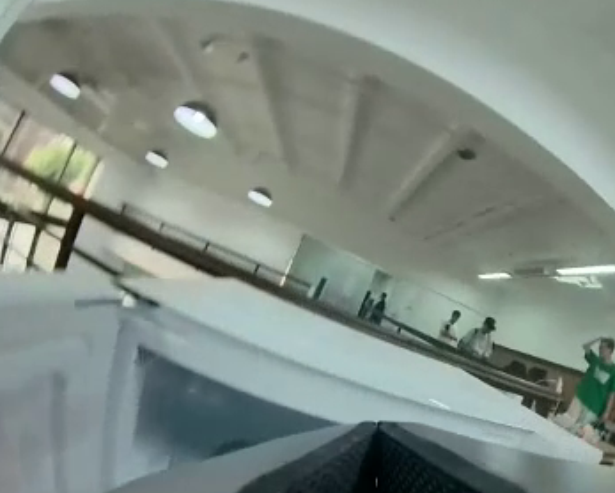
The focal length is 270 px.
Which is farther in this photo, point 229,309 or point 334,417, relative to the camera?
point 229,309

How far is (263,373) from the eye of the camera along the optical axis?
0.163m

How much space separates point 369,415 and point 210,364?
0.114 m

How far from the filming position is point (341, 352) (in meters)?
0.225

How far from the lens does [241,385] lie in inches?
6.41

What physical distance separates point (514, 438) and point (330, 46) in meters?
1.656

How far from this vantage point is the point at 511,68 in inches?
43.82

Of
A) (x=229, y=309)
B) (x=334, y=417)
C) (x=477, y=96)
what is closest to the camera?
(x=334, y=417)

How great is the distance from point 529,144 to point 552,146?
135 millimetres

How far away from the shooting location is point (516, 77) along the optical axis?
1103mm

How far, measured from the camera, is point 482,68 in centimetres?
111.1

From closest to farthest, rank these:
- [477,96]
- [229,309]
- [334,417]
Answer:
[334,417], [229,309], [477,96]

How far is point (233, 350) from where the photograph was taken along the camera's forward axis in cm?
16.5

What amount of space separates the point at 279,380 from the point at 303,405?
24 mm

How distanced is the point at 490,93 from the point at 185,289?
5.080 feet

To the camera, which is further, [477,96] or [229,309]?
[477,96]

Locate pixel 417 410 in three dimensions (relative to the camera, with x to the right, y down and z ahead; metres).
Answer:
(0.075, 0.118, 0.157)

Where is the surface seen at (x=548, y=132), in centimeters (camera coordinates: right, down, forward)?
(122.9, -68.4, 104.5)

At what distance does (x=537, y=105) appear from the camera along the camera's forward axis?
107.3cm

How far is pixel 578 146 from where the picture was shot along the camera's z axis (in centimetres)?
102.9

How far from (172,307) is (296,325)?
0.129 meters

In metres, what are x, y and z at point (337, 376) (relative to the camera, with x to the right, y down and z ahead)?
(0.017, 0.085, 0.161)
